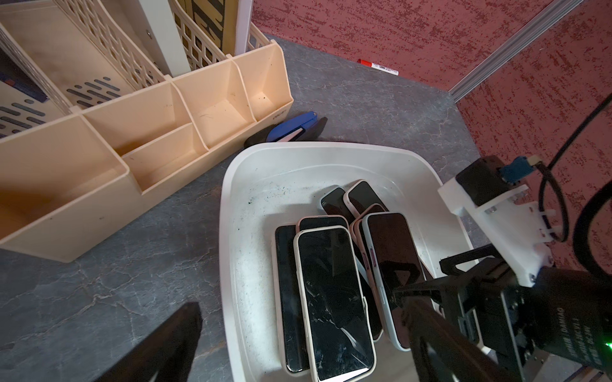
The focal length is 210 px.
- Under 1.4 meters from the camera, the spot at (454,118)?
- Yep.
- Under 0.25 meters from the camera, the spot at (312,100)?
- Nope.
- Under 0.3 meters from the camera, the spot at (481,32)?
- Nope.
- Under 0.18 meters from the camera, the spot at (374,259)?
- Nope.
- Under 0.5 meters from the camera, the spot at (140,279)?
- Yep.
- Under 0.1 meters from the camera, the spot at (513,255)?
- Nope.
